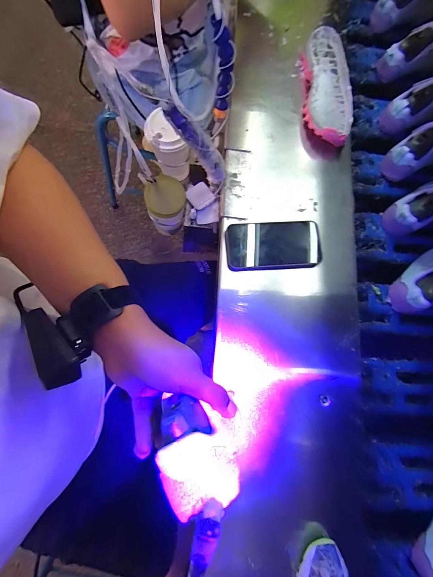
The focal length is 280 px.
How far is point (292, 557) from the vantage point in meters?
0.401

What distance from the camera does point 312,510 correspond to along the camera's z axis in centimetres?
48.5

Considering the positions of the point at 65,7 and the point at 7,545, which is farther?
the point at 65,7

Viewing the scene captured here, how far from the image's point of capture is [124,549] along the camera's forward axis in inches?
19.07

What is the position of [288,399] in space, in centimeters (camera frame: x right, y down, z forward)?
(14.7, 22.7, 56.8)

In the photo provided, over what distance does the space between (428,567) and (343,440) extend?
192 millimetres

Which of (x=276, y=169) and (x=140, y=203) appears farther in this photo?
(x=140, y=203)

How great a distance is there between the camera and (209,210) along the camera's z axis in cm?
53.4

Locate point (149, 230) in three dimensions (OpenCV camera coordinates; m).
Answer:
(-0.307, -0.264, 1.263)

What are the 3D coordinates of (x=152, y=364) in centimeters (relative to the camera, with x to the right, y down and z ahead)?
(-5.8, 6.9, 25.0)

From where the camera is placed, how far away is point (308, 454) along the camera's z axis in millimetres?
526

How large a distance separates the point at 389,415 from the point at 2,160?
0.643 m

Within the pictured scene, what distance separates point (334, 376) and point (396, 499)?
20.4 centimetres

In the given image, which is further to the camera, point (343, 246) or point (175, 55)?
point (175, 55)

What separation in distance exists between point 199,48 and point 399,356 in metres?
0.801

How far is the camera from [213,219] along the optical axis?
53.5 centimetres

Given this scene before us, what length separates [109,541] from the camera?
1.582 ft

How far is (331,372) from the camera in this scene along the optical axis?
520mm

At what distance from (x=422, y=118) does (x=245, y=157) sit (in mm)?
398

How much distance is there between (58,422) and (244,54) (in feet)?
2.947

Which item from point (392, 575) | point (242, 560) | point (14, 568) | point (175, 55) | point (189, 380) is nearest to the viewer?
point (189, 380)

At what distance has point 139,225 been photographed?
1268 millimetres

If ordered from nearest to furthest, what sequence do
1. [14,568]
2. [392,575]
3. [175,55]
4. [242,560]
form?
[392,575] < [242,560] < [175,55] < [14,568]
